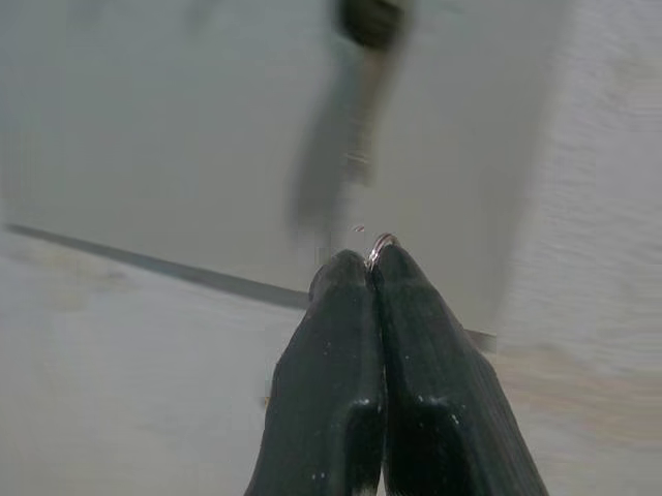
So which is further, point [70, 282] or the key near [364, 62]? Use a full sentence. As for point [70, 282] and the key near [364, 62], the farther away is point [70, 282].
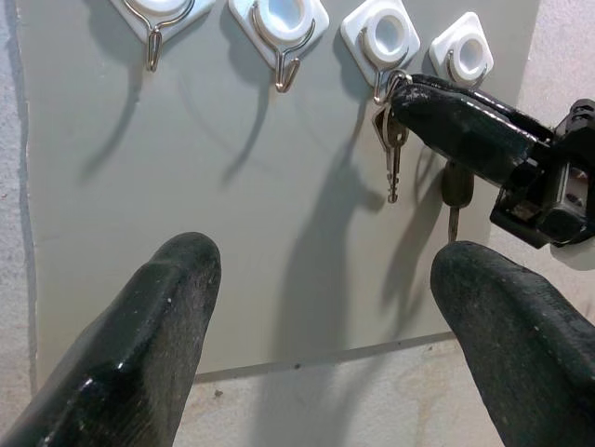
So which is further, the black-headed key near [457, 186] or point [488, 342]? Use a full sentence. As for the black-headed key near [457, 186] and point [488, 342], the farther away is the black-headed key near [457, 186].
